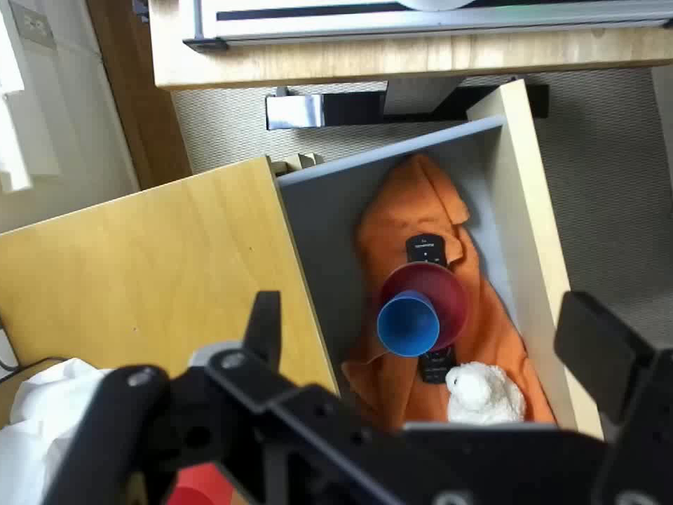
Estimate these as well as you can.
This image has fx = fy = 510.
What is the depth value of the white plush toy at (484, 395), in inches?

Approximately 26.5 inches

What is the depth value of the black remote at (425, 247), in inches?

Approximately 28.2 inches

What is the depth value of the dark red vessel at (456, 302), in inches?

Approximately 27.3 inches

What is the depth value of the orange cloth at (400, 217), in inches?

Approximately 28.2 inches

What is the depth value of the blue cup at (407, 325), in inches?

Approximately 26.9 inches

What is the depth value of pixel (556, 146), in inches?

Approximately 48.8 inches

